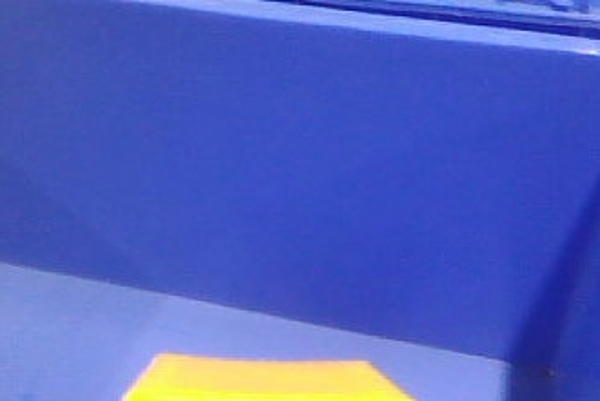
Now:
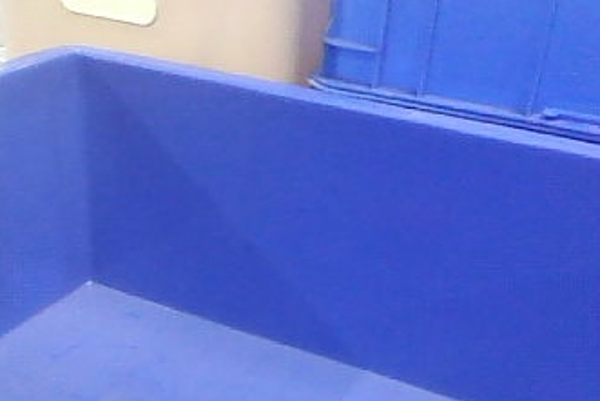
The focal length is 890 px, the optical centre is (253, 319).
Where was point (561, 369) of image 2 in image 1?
[368, 268]
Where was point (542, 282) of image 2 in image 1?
[337, 176]
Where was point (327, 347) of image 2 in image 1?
[121, 274]
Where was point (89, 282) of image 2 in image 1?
out of view
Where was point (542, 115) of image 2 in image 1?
out of view
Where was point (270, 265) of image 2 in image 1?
[41, 190]
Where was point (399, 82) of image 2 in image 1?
out of view
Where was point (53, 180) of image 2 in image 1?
out of view
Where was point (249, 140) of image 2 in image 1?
out of view
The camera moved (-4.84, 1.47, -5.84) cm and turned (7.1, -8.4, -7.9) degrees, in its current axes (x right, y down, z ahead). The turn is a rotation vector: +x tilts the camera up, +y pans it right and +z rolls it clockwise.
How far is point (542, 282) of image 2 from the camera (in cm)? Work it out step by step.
Match in image 1: (337, 176)
Lens distortion: small
Without the rotation = (337, 176) rotated by (-7.1, 8.4, 7.9) degrees = (481, 307)
Parallax in x = 481 - 542 = -61 px
Pixels from centre = 481 - 253 = 228 px
Depth = (focal length * move right - pixels from centre * move ahead) / parallax = (890 * (-4.84) - 228 * (-5.84)) / (-61) = (-4307.6 - (-1331.52)) / (-61) = -2976.08 / (-61) = 48.8 cm
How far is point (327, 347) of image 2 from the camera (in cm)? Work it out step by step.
Match in image 1: (121, 274)
Lens distortion: small
Without the rotation = (121, 274) rotated by (-7.1, 8.4, 7.9) degrees = (252, 376)
Parallax in x = 252 - 327 = -75 px
Pixels from centre = 252 - 253 = -1 px
Depth = (focal length * move right - pixels from centre * move ahead) / parallax = (890 * (-4.84) - (-1) * (-5.84)) / (-75) = (-4307.6 - 5.84) / (-75) = -4313.44 / (-75) = 57.5 cm
